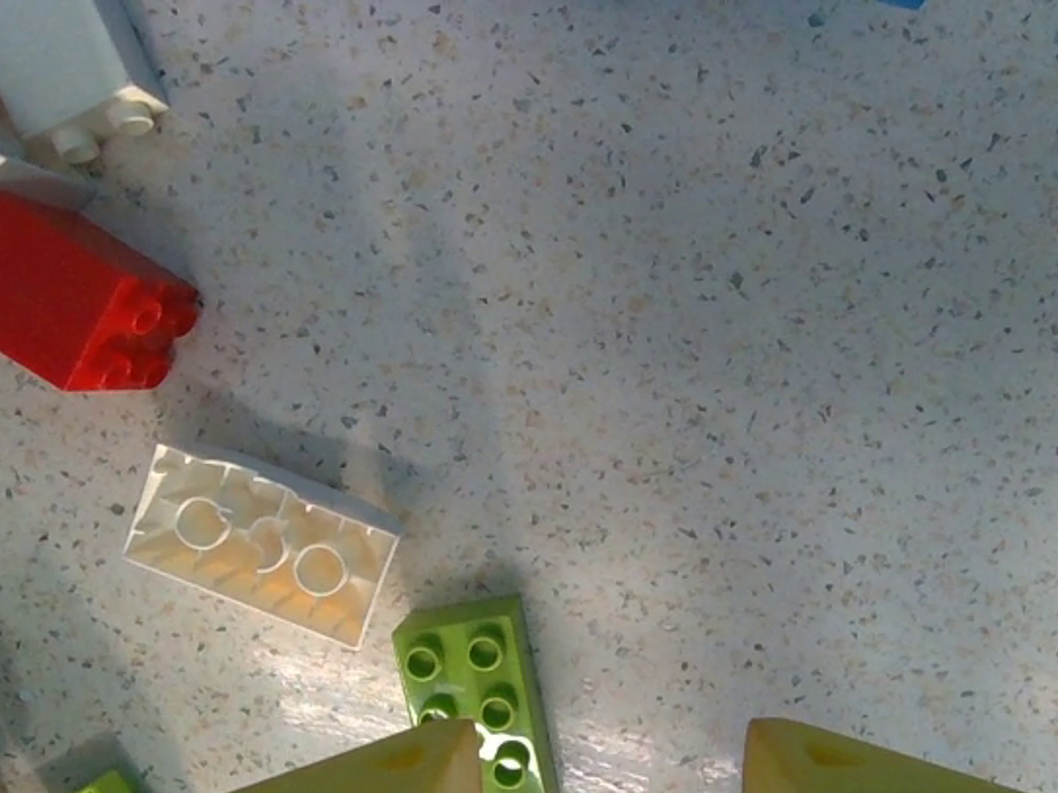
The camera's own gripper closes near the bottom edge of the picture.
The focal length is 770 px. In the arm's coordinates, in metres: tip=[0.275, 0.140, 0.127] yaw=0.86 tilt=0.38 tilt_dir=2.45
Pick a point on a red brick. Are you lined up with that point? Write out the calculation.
Red brick: pixel (75, 293)
Spot straight below the gripper: (611, 566)
Offset right in the image ≈ -0.122 m
Offset up in the image ≈ 0.071 m
Image right, in the arm's axes = (cos(yaw), sin(yaw)) = (cos(0.86), sin(0.86)) = (0.652, 0.758)
Image up, in the arm's axes = (-sin(yaw), cos(yaw)) = (-0.758, 0.652)
Move = offset right × image right + offset up × image up = -0.122 × (0.652, 0.758) + 0.071 × (-0.758, 0.652) = (-0.133, -0.046) m
Goal = tip + move = (0.275, 0.140) + (-0.133, -0.046) = (0.142, 0.094) m
Length of the move = √((-0.133)² + (-0.046)²) = 0.141 m
Lined up (within 0.02 m)? 0.141 ≥ 0.02, so no
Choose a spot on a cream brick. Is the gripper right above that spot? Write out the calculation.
Cream brick: pixel (262, 544)
Spot straight below the gripper: (611, 566)
Offset right in the image ≈ -0.088 m
Offset up in the image ≈ 0.010 m
Image right, in the arm's axes = (cos(yaw), sin(yaw)) = (cos(0.86), sin(0.86)) = (0.652, 0.758)
Image up, in the arm's axes = (-sin(yaw), cos(yaw)) = (-0.758, 0.652)
Move = offset right × image right + offset up × image up = -0.088 × (0.652, 0.758) + 0.010 × (-0.758, 0.652) = (-0.065, -0.060) m
Goal = tip + move = (0.275, 0.140) + (-0.065, -0.060) = (0.210, 0.080) m
Length of the move = √((-0.065)² + (-0.060)²) = 0.088 m
Lined up (within 0.02 m)? 0.088 ≥ 0.02, so no
